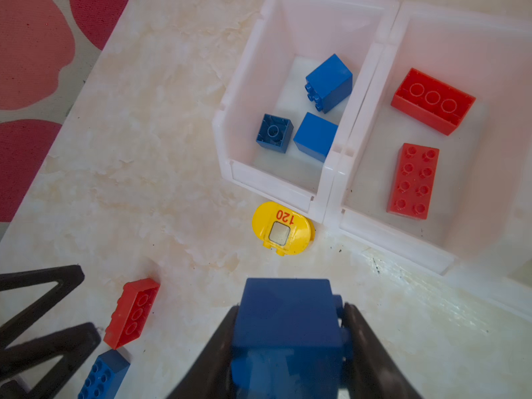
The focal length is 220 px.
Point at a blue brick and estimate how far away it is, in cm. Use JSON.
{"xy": [314, 137], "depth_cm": 22.6}
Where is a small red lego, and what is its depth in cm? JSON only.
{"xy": [136, 300], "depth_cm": 25.6}
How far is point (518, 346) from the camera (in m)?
0.191
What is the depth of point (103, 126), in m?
0.345
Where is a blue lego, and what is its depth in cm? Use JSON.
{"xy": [329, 80], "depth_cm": 23.2}
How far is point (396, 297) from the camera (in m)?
0.218
